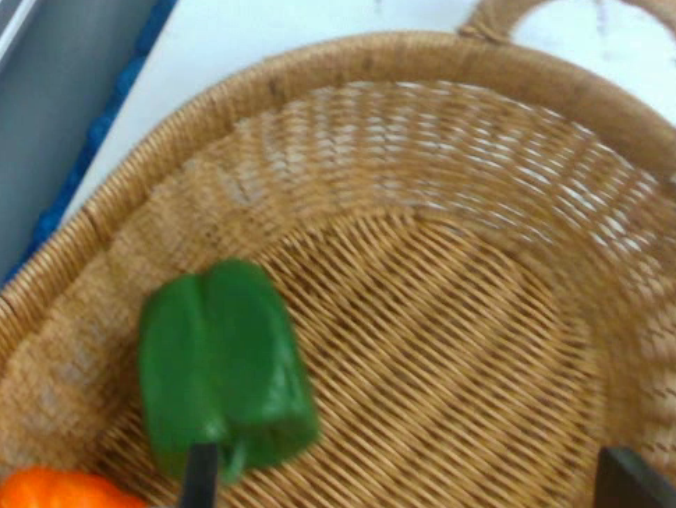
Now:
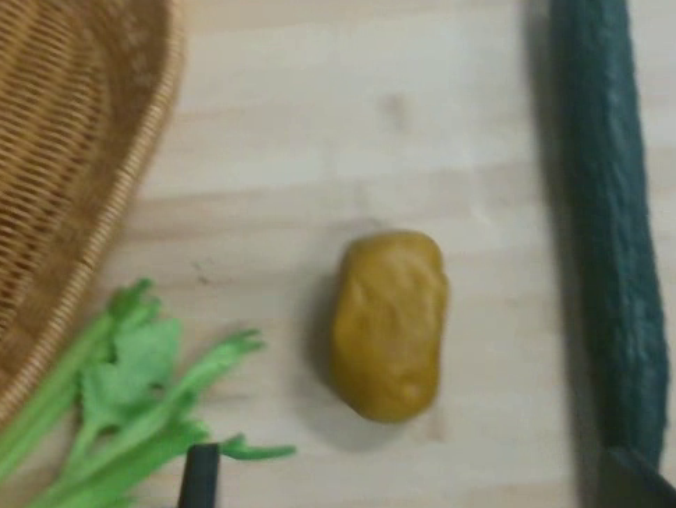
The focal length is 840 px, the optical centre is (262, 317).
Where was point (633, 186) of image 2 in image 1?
out of view
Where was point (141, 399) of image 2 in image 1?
out of view
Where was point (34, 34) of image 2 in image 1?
[514, 312]
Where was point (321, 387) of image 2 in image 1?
out of view
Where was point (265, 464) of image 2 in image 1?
out of view
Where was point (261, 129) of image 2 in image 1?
out of view
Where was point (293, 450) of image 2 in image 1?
out of view
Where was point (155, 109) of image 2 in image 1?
out of view
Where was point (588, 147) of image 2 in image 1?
out of view
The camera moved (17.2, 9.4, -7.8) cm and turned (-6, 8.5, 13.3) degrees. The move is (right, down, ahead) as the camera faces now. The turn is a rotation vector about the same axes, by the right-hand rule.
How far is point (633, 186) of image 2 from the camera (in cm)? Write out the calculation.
Match in image 1: out of view, so can't triangulate
Estimated depth ≈ 40.6 cm
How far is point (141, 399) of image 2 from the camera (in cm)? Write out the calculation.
Match in image 1: out of view, so can't triangulate
Estimated depth ≈ 40.7 cm
